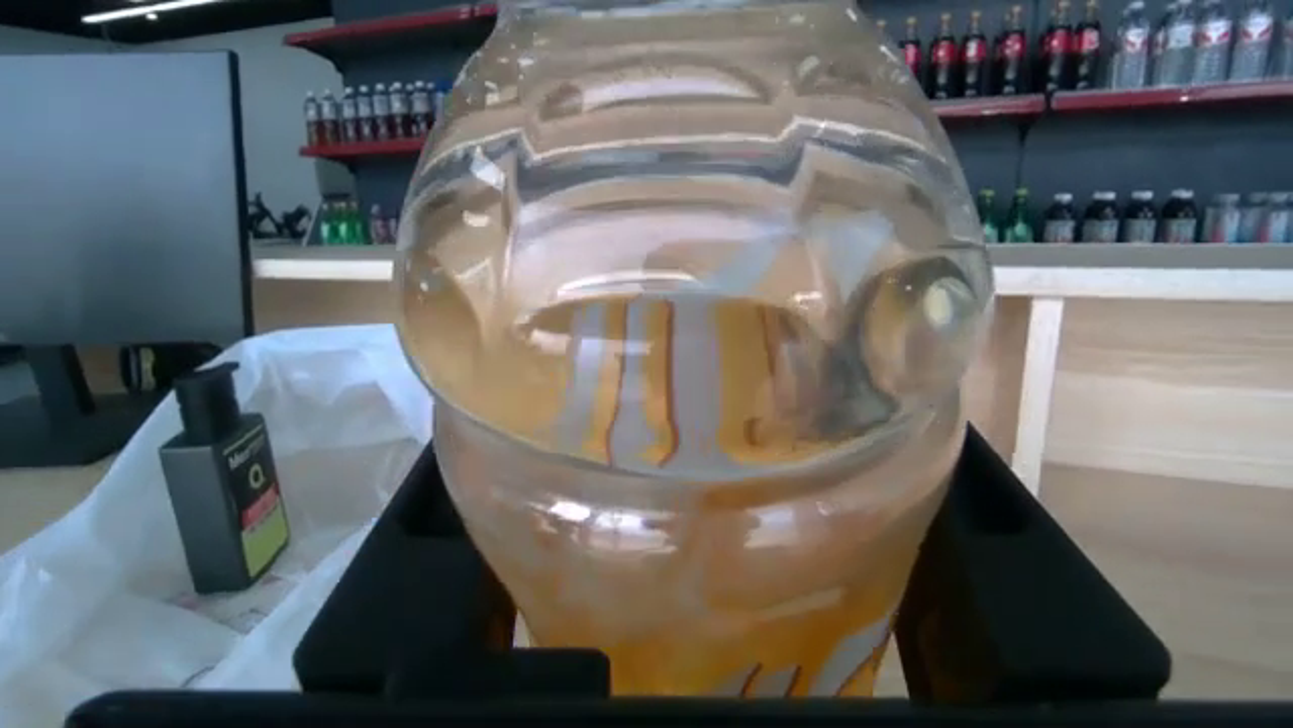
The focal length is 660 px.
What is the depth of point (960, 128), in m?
1.808
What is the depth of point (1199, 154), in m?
1.609
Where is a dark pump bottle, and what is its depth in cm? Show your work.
Location: (217, 458)
Edge pixels: (195, 373), (248, 585)
Apparent span = √((248 − 195)² + (585 − 373)²) = 219 px
True span ≈ 14.3 cm
Depth = focal length × true span / apparent span = 660 × 14.3 / 219 = 43.1 cm
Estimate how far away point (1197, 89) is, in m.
1.461
